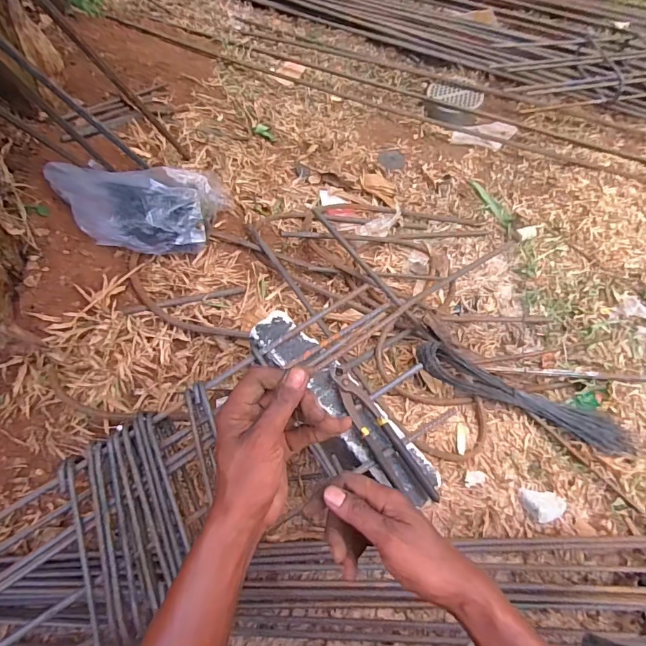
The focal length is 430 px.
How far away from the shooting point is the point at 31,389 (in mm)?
754

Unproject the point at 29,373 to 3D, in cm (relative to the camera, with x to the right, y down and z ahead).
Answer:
(-51.4, 8.8, 75.9)

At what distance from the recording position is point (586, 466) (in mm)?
874

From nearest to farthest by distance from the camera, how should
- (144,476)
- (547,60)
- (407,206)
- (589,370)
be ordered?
(144,476) → (589,370) → (407,206) → (547,60)

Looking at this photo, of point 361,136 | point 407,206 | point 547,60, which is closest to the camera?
point 407,206

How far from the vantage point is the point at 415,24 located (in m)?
1.67

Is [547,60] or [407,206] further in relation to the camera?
[547,60]

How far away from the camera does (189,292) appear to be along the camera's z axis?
0.88 metres

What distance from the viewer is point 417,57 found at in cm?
156.8

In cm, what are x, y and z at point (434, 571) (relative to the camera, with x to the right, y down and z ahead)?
(9.2, 20.6, 36.1)

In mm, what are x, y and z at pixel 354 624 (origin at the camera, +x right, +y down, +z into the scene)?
(50, 487, 701)

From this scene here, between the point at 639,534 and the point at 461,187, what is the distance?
92.2cm

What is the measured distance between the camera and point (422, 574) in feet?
1.18

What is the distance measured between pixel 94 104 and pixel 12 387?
2.436 feet

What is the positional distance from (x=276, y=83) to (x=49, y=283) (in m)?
1.03

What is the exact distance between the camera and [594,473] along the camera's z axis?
0.87 m

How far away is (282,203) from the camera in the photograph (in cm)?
109.2

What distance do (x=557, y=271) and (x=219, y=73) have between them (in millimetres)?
1186

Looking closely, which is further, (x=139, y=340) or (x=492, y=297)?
(x=492, y=297)

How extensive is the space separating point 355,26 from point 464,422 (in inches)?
61.71

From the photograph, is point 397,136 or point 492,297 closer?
point 492,297

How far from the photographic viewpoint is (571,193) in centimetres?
121.6
